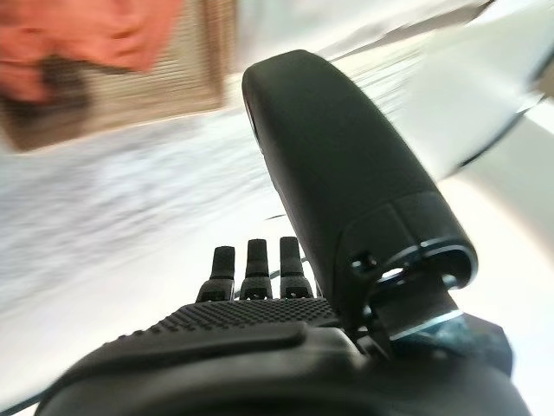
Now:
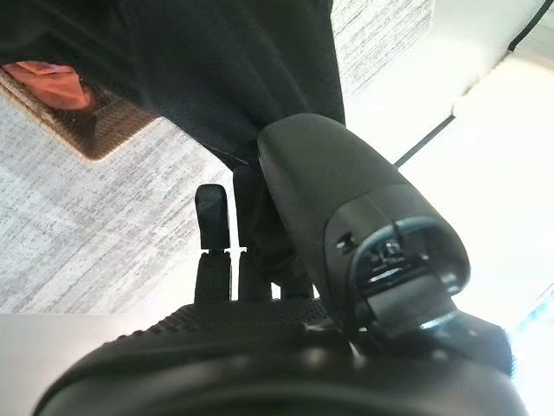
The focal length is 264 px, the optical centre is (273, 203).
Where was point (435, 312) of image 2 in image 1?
on the gripper
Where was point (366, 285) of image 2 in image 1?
on the gripper
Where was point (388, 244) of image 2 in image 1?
on the gripper
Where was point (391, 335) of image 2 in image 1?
on the gripper
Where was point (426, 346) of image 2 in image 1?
on the gripper
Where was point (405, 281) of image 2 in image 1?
on the gripper
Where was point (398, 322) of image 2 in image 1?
on the gripper
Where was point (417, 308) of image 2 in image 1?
on the gripper
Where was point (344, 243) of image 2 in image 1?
on the gripper
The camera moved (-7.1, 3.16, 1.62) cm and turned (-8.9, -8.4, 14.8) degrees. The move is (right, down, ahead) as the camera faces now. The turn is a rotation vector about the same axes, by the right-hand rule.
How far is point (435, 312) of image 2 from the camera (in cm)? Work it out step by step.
In image 1: it moves with the camera, so can't triangulate
Depth: about 5.2 cm
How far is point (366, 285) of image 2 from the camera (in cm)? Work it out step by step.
In image 1: it moves with the camera, so can't triangulate
Depth: about 5.7 cm
